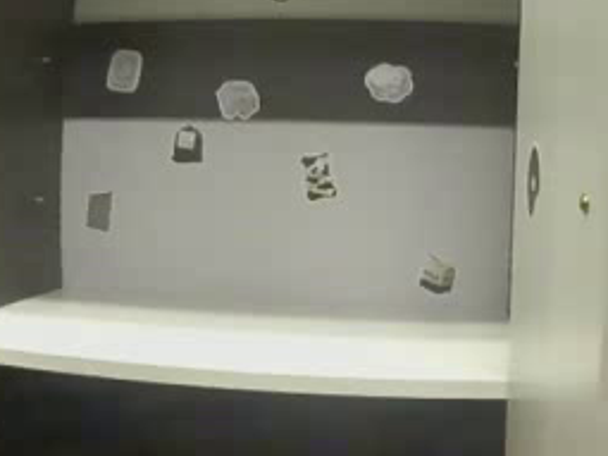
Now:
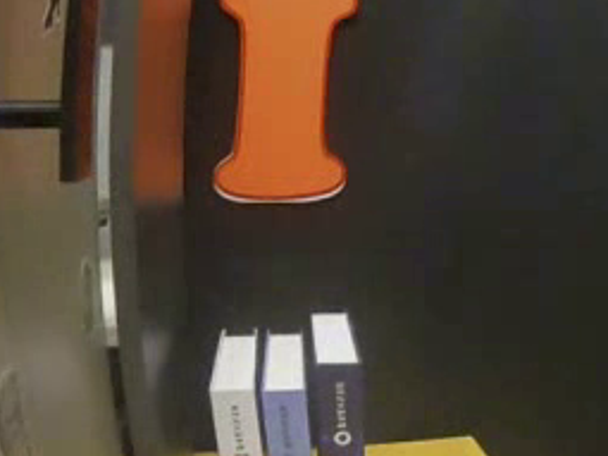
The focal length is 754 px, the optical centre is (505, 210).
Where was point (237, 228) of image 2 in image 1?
hidden
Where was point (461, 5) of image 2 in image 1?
out of view
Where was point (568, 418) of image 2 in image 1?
out of view
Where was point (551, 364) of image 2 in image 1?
out of view
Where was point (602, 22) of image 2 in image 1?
out of view
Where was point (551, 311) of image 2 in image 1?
out of view
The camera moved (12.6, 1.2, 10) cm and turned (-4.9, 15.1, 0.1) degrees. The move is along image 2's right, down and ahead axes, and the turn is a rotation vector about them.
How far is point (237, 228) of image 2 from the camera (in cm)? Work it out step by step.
Same point in image 1: hidden, so can't triangulate
Depth ~ 85.4 cm
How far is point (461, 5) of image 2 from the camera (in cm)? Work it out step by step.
Same point in image 1: out of view, so can't triangulate
Depth ~ 92.2 cm
